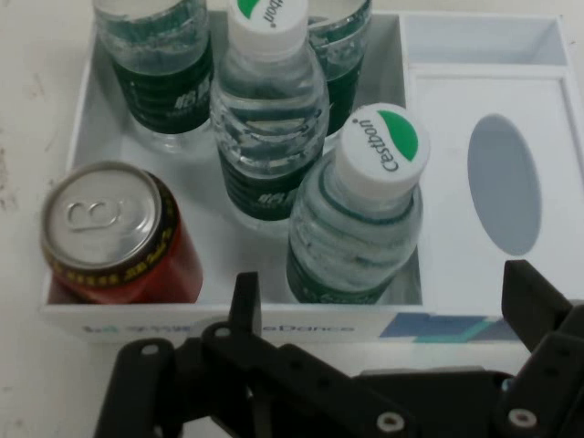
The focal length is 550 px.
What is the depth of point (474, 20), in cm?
35.8
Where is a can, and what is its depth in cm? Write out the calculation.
Position in the image: (116, 244)
Endpoints: (120, 162), (122, 303)
Span in pixels = √((122 − 120)² + (303 − 162)²) = 141 px
Real span ≈ 6.7 cm
Depth = focal length × real span ÷ span in pixels = 550 × 6.7 ÷ 141 = 26.1 cm
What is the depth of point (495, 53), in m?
0.38
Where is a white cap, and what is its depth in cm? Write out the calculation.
Position in the image: (381, 154)
Endpoints: (369, 199), (395, 105)
Span in pixels = √((395 − 369)² + (199 − 105)²) = 98 px
Real span ≈ 3.4 cm
Depth = focal length × real span ÷ span in pixels = 550 × 3.4 ÷ 98 = 19.1 cm
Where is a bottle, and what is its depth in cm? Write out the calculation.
Position in the image: (356, 221)
Endpoints: (298, 198), (421, 211)
Span in pixels = √((421 − 298)² + (211 − 198)²) = 124 px
Real span ≈ 5.2 cm
Depth = focal length × real span ÷ span in pixels = 550 × 5.2 ÷ 124 = 23.1 cm
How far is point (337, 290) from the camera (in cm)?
26.3
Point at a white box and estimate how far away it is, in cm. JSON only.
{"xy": [459, 68], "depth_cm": 33.3}
